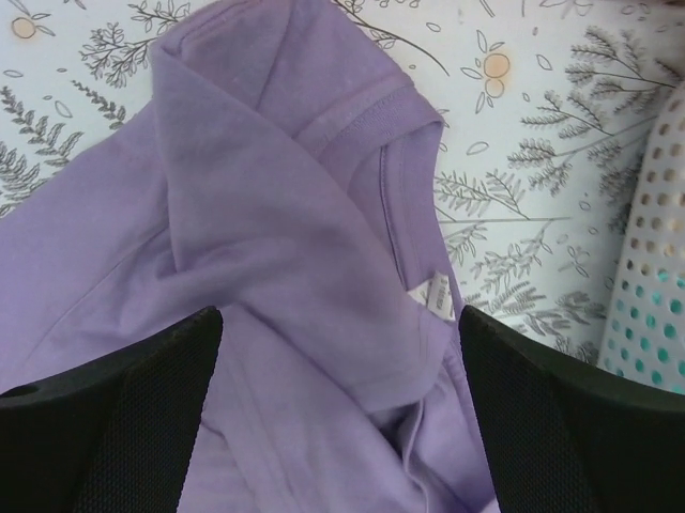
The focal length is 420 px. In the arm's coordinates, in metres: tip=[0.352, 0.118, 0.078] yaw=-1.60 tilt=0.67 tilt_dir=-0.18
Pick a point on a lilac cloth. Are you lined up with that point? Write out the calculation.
Lilac cloth: at (264, 192)
Going straight down, the gripper lands at: (329, 282)
Offset right in the image: about -0.027 m
Offset up in the image: about 0.041 m
Image right, in the arm's axes = (cos(yaw), sin(yaw)) = (cos(-1.60), sin(-1.60)) = (-0.029, -1.000)
Image up, in the arm's axes = (-sin(yaw), cos(yaw)) = (1.000, -0.029)
Move = offset right * image right + offset up * image up = -0.027 * (-0.029, -1.000) + 0.041 * (1.000, -0.029) = (0.042, 0.026) m
New position = tip + move = (0.352, 0.118) + (0.042, 0.026) = (0.394, 0.144) m
Length of the move = sqrt(0.042^2 + 0.026^2) = 0.049 m
Lined up (within 0.02 m)? 0.049 >= 0.02, so no
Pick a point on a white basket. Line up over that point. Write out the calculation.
White basket: at (643, 342)
Going straight down, the gripper lands at: (329, 282)
Offset right in the image: about 0.147 m
Offset up in the image: about -0.029 m
Image right, in the arm's axes = (cos(yaw), sin(yaw)) = (cos(-1.60), sin(-1.60)) = (-0.029, -1.000)
Image up, in the arm's axes = (-sin(yaw), cos(yaw)) = (1.000, -0.029)
Move = offset right * image right + offset up * image up = 0.147 * (-0.029, -1.000) + (-0.029) * (1.000, -0.029) = (-0.033, -0.146) m
New position = tip + move = (0.352, 0.118) + (-0.033, -0.146) = (0.319, -0.028) m
Length of the move = sqrt((-0.033)^2 + (-0.146)^2) = 0.150 m
Lined up before moving (within 0.02 m)? 0.150 >= 0.02, so no
